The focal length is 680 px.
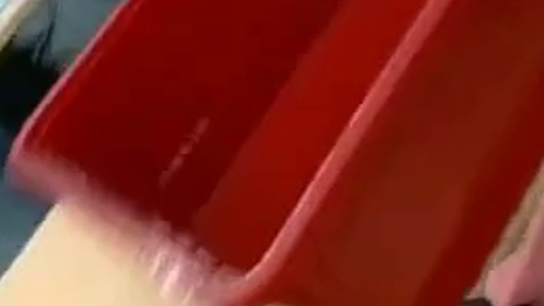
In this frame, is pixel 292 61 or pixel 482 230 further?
pixel 292 61

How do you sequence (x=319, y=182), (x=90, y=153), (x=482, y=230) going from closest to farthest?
1. (x=319, y=182)
2. (x=482, y=230)
3. (x=90, y=153)

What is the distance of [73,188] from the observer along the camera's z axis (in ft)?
1.860

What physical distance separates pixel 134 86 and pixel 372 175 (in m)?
0.351

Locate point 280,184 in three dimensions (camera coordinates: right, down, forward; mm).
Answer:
(11, 33, 722)

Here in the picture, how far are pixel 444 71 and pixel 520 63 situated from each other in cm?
9.0

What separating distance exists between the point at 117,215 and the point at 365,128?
209mm

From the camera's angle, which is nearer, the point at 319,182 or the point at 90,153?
the point at 319,182

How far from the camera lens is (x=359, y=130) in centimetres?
39.6

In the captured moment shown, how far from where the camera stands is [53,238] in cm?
107.8

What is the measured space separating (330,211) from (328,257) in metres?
0.033

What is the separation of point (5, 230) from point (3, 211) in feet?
0.261

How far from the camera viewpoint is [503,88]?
484 mm

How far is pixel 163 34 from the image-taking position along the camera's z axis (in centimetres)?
70.8

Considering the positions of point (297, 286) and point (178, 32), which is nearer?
point (297, 286)

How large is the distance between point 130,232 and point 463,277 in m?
0.245

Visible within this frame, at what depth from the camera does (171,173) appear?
740mm

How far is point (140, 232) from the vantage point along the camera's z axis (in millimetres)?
481

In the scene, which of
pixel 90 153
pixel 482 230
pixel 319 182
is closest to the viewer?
pixel 319 182

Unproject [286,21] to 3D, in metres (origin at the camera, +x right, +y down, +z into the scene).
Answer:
(0.020, -0.145, 0.783)

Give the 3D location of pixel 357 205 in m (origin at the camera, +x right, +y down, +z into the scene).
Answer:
(0.052, 0.032, 0.412)

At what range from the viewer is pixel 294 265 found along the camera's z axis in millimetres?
385

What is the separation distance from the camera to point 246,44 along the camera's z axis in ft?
2.499
